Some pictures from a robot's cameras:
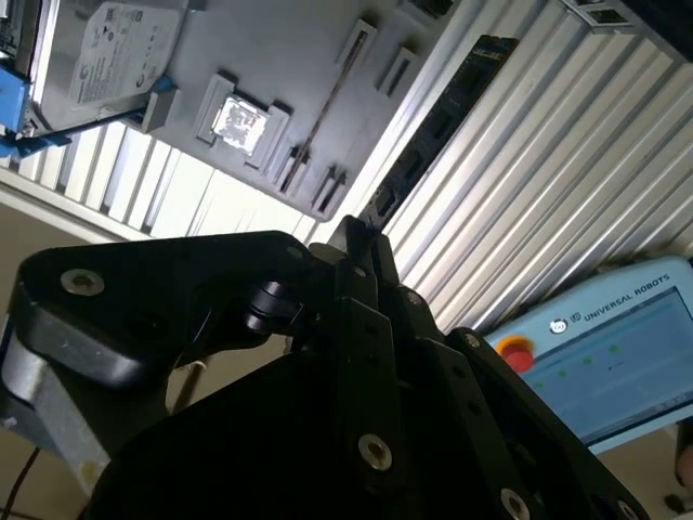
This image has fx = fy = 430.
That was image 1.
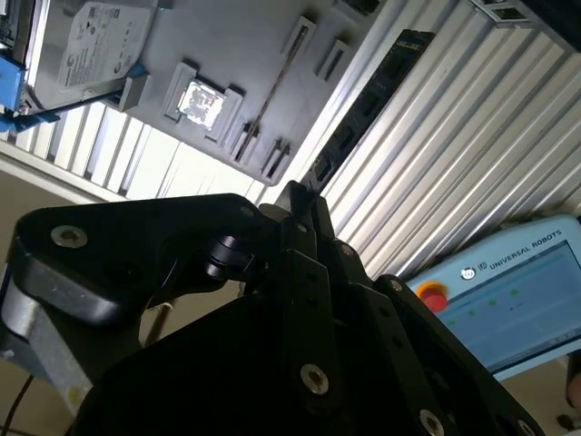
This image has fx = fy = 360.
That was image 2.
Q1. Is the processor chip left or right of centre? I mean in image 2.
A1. left

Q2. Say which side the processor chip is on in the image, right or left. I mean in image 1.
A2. left

